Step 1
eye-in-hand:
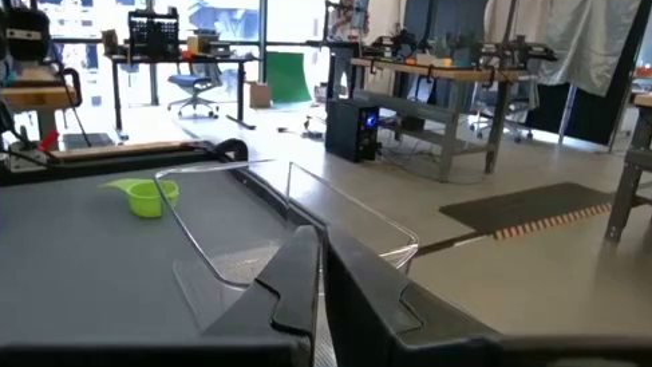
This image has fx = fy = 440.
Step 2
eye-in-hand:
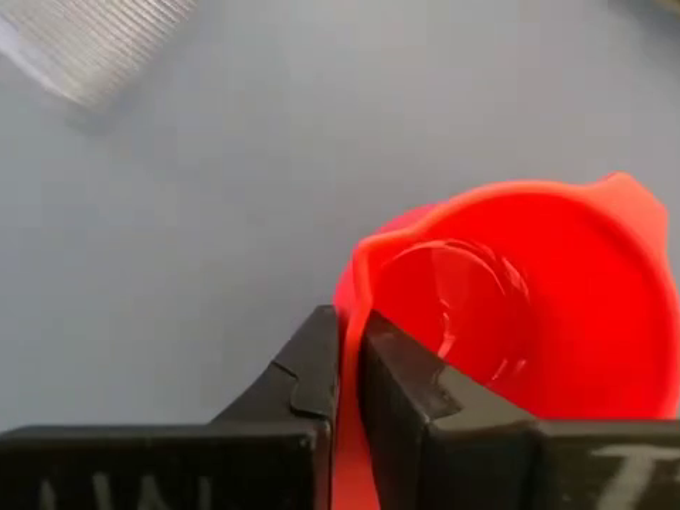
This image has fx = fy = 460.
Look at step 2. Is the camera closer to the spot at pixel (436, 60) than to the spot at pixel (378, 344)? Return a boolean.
false

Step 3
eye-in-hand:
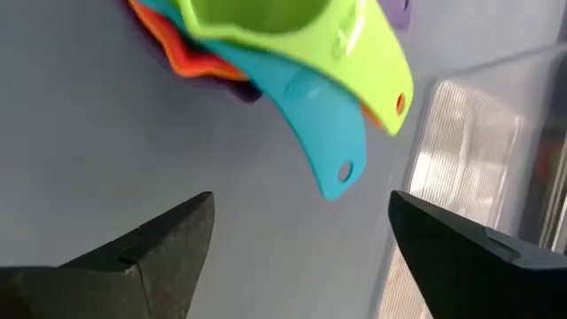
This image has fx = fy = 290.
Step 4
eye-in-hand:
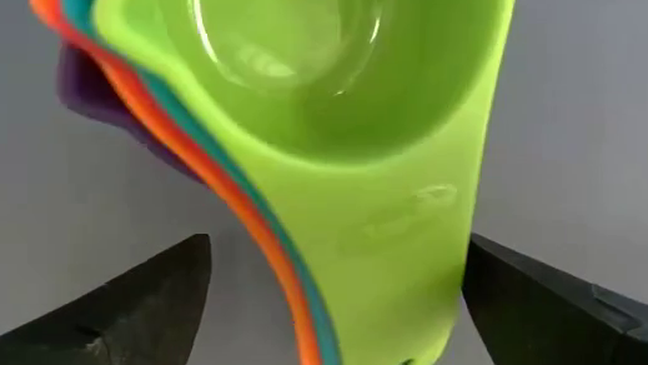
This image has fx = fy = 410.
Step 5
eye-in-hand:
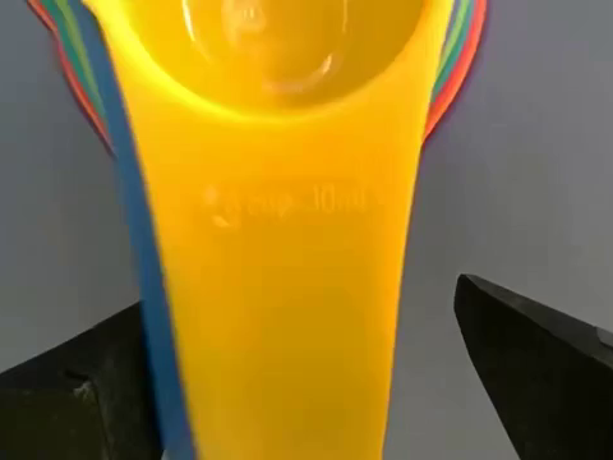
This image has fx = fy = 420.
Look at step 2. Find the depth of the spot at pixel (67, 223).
0.19 meters

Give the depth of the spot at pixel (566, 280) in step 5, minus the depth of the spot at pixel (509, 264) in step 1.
-2.17 meters

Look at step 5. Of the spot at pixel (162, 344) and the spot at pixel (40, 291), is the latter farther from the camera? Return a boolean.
true

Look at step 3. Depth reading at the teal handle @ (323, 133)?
0.11 meters

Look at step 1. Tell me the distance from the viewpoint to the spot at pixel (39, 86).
1.74 meters

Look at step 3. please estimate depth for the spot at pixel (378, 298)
0.22 meters

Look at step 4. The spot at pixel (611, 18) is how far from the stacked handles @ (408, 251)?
0.14 meters

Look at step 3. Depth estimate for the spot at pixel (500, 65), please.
0.26 meters

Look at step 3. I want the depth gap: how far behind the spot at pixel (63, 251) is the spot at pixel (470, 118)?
0.11 meters

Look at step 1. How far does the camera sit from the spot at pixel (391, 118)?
4.14 meters

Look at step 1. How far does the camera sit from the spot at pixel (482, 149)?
3.68 meters

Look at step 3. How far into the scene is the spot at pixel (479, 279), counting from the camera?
0.07 meters

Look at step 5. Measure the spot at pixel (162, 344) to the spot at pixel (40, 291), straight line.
0.09 meters

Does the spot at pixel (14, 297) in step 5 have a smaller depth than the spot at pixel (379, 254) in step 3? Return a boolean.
true

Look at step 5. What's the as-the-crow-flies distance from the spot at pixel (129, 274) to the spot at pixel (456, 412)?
0.12 meters

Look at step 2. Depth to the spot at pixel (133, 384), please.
0.18 meters

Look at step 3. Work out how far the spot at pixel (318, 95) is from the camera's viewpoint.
0.10 meters

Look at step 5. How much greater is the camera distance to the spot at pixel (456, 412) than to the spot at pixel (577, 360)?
0.07 meters

